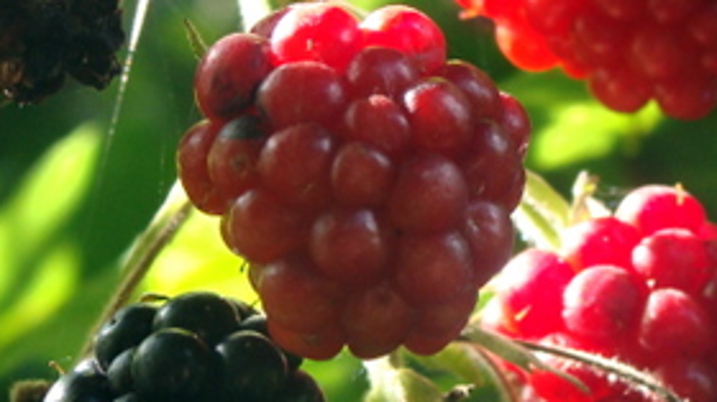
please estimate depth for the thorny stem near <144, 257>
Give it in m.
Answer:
0.15 m
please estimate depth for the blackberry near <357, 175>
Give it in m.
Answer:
0.14 m
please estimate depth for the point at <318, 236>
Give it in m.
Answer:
0.14 m
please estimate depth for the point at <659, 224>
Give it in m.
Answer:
0.16 m
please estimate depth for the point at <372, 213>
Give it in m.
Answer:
0.14 m
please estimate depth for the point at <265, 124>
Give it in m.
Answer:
0.14 m
